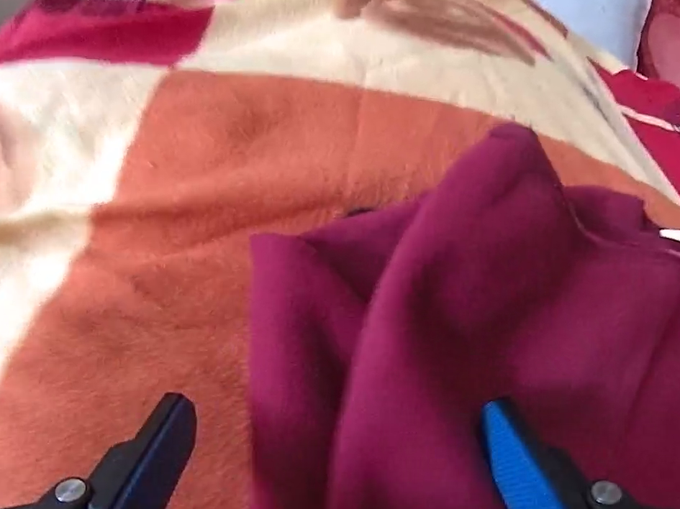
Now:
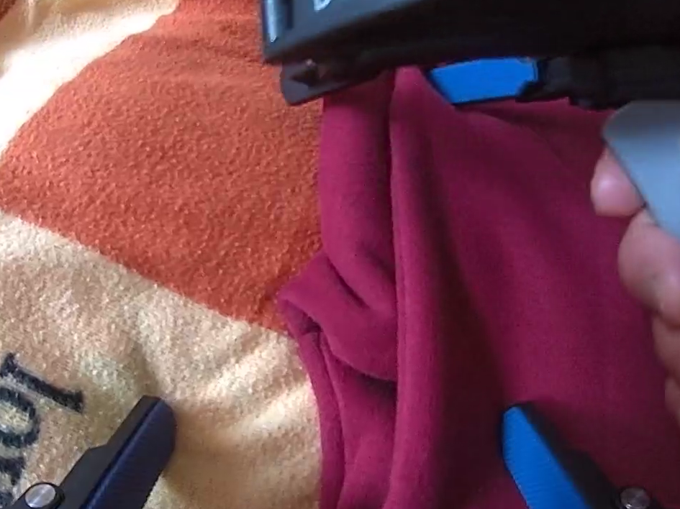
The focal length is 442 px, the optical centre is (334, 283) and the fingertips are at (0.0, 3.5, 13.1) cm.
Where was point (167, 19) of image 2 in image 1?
[80, 260]
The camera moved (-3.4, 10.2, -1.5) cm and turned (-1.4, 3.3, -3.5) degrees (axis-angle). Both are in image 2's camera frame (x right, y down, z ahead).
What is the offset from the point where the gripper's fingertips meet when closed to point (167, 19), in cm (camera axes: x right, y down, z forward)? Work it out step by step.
Match in image 1: (80, 260)
Lens distortion: too large to triangulate
Depth by eye ≈ 16.1 cm
Right of the camera ≈ -7.5 cm
Down from the camera ≈ -11.7 cm
From the fingertips = (right, down, depth) - fingertips = (-7.5, -11.7, 16.1) - (0.0, 3.5, 13.1) = (-7.5, -15.2, 3.0) cm
Between the fingers? no
